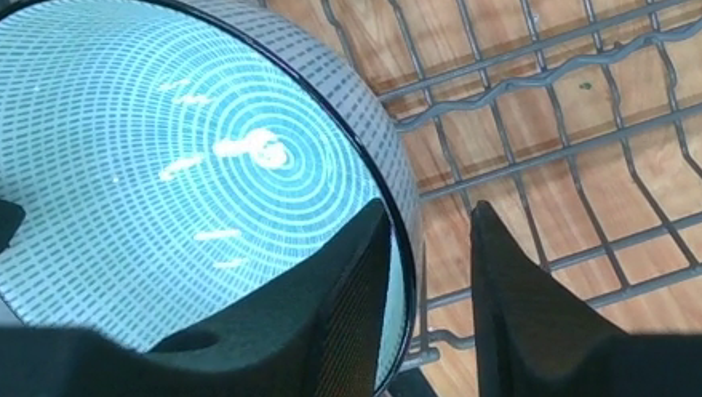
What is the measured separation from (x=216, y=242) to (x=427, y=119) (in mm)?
172

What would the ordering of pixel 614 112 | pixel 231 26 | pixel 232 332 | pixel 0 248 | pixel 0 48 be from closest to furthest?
pixel 232 332 < pixel 231 26 < pixel 0 48 < pixel 0 248 < pixel 614 112

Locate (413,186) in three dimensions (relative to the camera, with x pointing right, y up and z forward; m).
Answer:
(0.013, 0.003, 0.141)

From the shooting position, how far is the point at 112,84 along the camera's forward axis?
0.556ft

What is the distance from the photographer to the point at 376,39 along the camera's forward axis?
0.33 metres

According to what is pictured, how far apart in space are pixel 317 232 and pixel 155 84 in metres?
0.05

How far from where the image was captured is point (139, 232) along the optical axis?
0.19m

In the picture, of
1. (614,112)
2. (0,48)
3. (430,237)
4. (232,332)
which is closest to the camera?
(232,332)

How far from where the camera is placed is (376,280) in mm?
122

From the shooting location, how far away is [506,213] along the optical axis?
365 mm

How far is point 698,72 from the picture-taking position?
1.049ft

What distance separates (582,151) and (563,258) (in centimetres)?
5.8

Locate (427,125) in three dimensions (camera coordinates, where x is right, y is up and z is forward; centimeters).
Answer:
(4.0, 3.7, 34.6)

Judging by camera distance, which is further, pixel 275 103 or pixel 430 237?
pixel 430 237

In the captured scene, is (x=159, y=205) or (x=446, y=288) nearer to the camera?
(x=159, y=205)

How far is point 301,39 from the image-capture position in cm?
13.5

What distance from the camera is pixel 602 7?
0.31 m

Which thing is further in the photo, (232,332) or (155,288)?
(155,288)

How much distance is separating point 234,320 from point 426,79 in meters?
0.26

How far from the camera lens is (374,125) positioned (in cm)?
13.3

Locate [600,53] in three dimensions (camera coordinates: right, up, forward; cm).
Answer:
(12.1, 7.0, 31.7)

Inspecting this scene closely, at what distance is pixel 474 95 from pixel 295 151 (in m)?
0.18

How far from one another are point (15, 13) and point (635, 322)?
0.36 meters
